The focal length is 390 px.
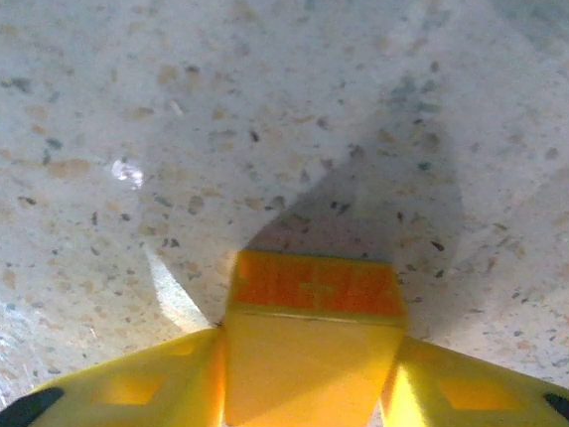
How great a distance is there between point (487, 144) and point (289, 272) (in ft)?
0.14

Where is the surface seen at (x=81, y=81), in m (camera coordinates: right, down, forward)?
(-0.031, -0.020, 0.060)

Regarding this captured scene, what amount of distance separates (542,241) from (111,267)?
0.285ft

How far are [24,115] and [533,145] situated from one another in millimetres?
84

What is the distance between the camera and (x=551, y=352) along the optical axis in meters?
0.09

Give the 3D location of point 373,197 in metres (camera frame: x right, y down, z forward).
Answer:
(0.016, -0.003, 0.069)

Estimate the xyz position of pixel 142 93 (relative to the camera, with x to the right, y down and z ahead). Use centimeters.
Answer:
(-2.2, -1.9, 6.1)

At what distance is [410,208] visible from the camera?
0.07 metres

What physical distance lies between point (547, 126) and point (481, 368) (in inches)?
1.74

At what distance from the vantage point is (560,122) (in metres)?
0.06

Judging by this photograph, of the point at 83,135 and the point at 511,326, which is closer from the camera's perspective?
the point at 83,135

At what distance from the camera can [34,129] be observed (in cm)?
6.5

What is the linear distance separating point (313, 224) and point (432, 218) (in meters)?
0.02

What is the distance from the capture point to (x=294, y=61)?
57 millimetres

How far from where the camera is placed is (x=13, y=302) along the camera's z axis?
88 mm

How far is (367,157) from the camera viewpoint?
0.07 m

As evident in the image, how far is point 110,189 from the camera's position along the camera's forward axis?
0.231ft

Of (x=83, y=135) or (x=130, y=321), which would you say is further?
(x=130, y=321)

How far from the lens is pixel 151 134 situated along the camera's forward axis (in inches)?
2.54

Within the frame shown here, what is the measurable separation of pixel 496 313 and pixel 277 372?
0.165ft
